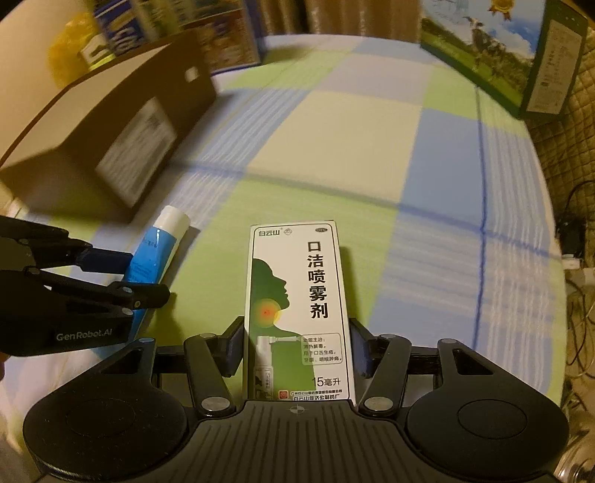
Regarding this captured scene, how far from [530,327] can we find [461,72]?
16.14 inches

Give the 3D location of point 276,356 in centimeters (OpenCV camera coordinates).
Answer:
(-0.9, 4.5, 11.9)

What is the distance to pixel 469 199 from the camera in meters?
0.207

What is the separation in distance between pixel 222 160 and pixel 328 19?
140.2cm

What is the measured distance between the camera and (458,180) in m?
0.219

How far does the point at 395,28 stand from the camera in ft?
3.224

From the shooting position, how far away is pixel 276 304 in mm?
133

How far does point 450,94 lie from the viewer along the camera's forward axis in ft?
0.969

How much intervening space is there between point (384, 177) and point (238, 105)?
0.230 metres

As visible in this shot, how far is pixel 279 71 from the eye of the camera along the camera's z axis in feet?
1.234

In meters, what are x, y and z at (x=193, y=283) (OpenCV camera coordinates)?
(-0.080, 0.021, 0.205)

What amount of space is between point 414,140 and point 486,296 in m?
0.173

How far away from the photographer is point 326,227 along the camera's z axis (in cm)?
15.4

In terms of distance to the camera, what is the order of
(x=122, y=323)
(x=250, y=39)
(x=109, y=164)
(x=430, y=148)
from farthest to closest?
(x=250, y=39), (x=430, y=148), (x=109, y=164), (x=122, y=323)

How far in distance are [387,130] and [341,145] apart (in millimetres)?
58

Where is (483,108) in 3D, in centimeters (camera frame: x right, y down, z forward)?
(25.3, -20.0, 27.3)

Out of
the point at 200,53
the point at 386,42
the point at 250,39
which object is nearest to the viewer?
the point at 200,53

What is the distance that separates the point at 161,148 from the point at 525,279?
381 millimetres

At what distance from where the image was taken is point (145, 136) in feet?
0.806

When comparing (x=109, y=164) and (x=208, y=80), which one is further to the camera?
(x=208, y=80)

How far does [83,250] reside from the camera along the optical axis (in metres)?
0.166

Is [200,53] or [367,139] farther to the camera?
[200,53]

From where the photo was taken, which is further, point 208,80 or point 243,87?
point 243,87
